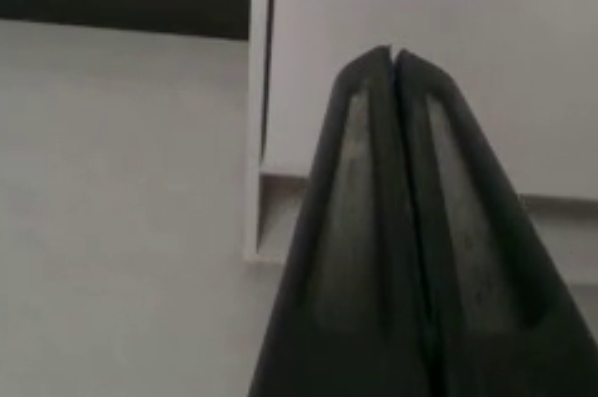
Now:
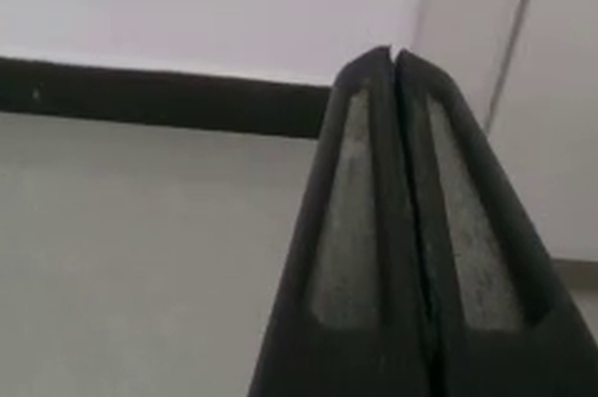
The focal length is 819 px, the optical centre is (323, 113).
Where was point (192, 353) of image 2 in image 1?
[3, 268]
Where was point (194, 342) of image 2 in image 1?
[8, 257]
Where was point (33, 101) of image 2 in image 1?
out of view
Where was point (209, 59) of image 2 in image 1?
out of view
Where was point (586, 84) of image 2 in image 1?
out of view
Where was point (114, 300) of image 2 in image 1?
out of view
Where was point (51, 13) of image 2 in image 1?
out of view
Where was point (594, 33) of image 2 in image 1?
out of view
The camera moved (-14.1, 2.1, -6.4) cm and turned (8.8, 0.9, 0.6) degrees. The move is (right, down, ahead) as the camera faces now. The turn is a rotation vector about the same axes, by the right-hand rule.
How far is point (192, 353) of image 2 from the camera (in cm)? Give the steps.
Match in image 1: (3, 268)
Lens distortion: small
Corrected for the turn = (3, 268) rotated by (-8.8, -0.9, -0.6) degrees = (-24, 408)
Shift in x = -24 − 192 = -216 px
Pixels from centre = -24 − 323 = -347 px
Depth = (focal length × move right − pixels from centre × move ahead) ÷ shift = (819 × (-14.1) − (-347) × (-6.4)) ÷ (-216) = (-11547.9 − 2220.8) ÷ (-216) = -13768.7 ÷ (-216) = 63.7 cm
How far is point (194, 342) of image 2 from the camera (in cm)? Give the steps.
Match in image 1: (8, 257)
Lens distortion: small
Corrected for the turn = (8, 257) rotated by (-8.8, -0.9, -0.6) degrees = (-18, 396)
Shift in x = -18 − 194 = -212 px
Pixels from centre = -18 − 323 = -341 px
Depth = (focal length × move right − pixels from centre × move ahead) ÷ shift = (819 × (-14.1) − (-341) × (-6.4)) ÷ (-212) = (-11547.9 − 2182.4) ÷ (-212) = -13730.3 ÷ (-212) = 64.8 cm
